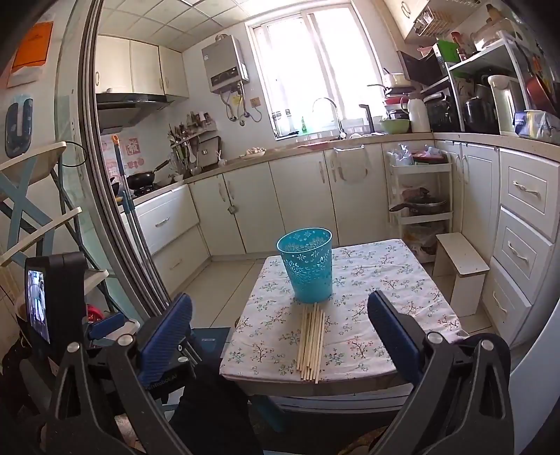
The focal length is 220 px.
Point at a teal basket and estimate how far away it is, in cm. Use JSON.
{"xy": [306, 253], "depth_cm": 45.4}
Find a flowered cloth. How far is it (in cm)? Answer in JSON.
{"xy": [263, 346], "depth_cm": 41.6}
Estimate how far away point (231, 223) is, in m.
1.642
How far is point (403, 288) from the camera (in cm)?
46.8
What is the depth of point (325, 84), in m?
1.536
